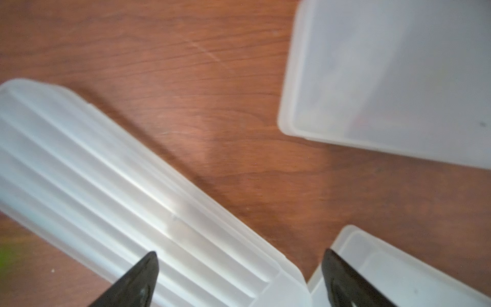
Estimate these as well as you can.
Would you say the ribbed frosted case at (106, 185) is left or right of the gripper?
Left.

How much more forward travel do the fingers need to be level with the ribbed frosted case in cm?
About 3.1 cm.

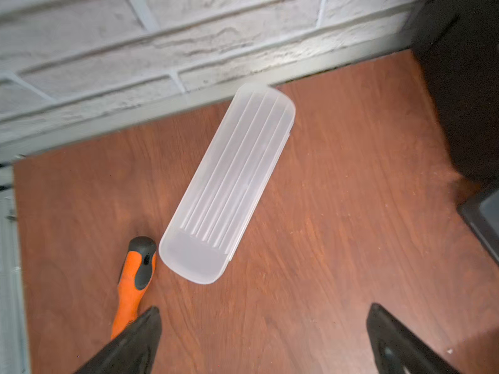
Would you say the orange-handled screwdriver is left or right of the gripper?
Left.

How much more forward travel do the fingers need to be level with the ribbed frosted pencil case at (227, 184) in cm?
About 16.9 cm.

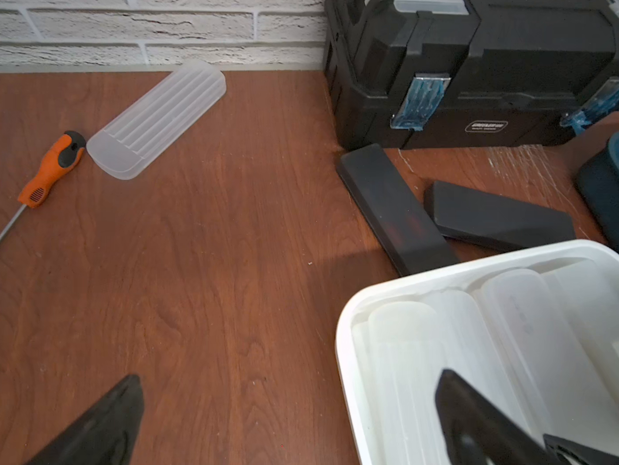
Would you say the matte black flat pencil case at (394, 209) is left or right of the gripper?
Right.

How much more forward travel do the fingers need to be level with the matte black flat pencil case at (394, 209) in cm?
About 28.8 cm.

